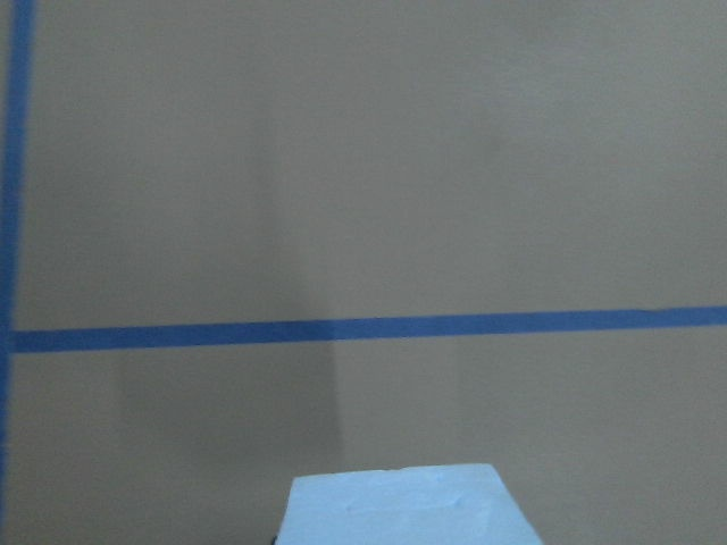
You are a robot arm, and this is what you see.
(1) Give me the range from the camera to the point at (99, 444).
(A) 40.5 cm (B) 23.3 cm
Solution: (B) 23.3 cm
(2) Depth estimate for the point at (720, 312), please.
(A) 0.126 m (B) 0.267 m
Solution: (B) 0.267 m
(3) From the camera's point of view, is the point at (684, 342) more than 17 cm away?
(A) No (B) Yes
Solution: (B) Yes
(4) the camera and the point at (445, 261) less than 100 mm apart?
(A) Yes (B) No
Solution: (B) No
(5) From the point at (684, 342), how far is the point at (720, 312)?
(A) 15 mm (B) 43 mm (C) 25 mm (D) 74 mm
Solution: (C) 25 mm
